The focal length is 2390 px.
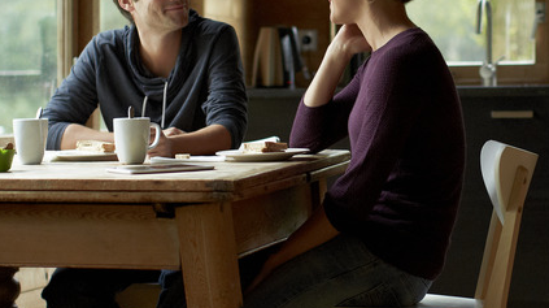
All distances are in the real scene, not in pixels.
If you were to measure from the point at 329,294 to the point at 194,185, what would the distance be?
745mm

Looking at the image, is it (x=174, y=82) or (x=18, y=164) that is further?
(x=174, y=82)

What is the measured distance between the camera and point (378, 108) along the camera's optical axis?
424 centimetres

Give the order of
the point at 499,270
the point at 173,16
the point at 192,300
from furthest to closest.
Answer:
the point at 173,16 > the point at 499,270 > the point at 192,300

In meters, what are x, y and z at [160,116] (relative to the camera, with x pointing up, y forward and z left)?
(0.09, 5.52, 0.26)

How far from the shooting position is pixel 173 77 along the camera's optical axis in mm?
5488

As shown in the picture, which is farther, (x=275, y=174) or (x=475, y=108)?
(x=475, y=108)

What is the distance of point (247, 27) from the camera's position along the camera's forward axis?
29.3ft

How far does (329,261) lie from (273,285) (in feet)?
0.42

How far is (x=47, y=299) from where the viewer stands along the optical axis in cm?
521

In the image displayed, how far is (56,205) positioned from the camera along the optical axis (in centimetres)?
390

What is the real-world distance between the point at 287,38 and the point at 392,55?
13.8ft

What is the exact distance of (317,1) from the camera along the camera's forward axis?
351 inches

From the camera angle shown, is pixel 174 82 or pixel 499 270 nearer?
pixel 499 270

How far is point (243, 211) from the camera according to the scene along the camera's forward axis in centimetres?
415

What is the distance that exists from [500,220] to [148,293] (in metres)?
0.96

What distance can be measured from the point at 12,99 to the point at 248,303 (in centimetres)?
187

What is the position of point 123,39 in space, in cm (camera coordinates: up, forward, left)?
(27, 561, 35)

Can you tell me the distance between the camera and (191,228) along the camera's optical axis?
3.74 metres

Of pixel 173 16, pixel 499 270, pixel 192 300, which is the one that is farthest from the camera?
pixel 173 16

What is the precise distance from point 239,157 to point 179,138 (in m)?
0.52

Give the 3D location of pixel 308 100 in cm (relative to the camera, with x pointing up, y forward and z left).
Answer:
(11, 513, -7)

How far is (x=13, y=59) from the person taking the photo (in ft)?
19.6
